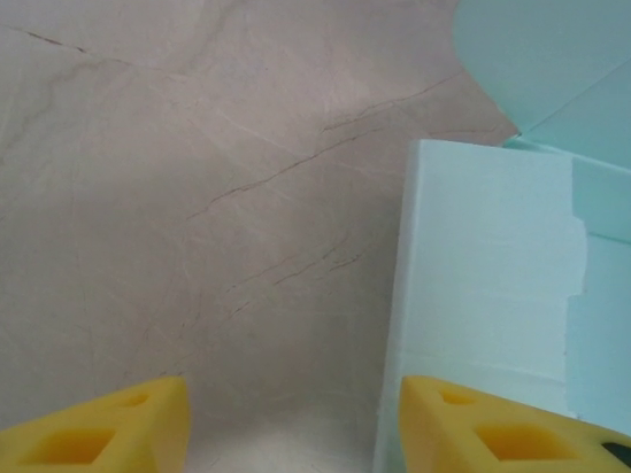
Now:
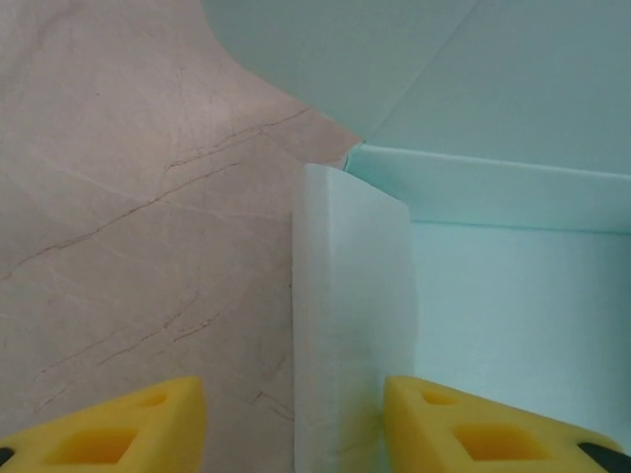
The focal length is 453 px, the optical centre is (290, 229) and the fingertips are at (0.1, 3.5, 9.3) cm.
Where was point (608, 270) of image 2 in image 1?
out of view
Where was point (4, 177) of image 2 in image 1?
[198, 132]
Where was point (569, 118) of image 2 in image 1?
out of view
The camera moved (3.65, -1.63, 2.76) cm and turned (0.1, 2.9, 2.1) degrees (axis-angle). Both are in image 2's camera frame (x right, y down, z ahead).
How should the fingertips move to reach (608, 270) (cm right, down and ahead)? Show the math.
Same point in image 1: out of view, so can't triangulate
Estimated depth ≈ 14.7 cm
Right of the camera ≈ 10.5 cm
Down from the camera ≈ 1.3 cm
Offset = (right, down, depth) - fingertips = (10.5, 1.3, 14.7) - (0.1, 3.5, 9.3) = (10.4, -2.2, 5.4) cm
Would the fingertips close on that exact spot? no
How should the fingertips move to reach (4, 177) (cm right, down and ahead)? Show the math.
Same point in image 1: (198, 132)
Lens distortion: small
With the camera's turn undone = (198, 132) rotated by (-0.1, -2.9, -2.1) degrees = (170, 136)
Shift in x = 170 - 4 = 166 px
Pixels from centre = 170 - 290 = -120 px
Depth = (focal length · move right - pixels from centre · move ahead) / shift = (453 · 3.65 - (-120) · 2.76) / 166 = (1653.45 - (-331.2)) / 166 = 1984.65 / 166 = 12.0 cm
Right of the camera = (x - centre x) · depth / focal length = (4 - 290) · 12.0 / 453 = -7.6 cm
Down from the camera = (y - centre y) · depth / focal length = (177 - 229) · 12.0 / 453 = -1.4 cm
Offset = (right, down, depth) - fingertips = (-7.6, -1.4, 12.0) - (0.1, 3.5, 9.3) = (-7.7, -4.9, 2.7) cm
Would the fingertips close on that exact spot? no
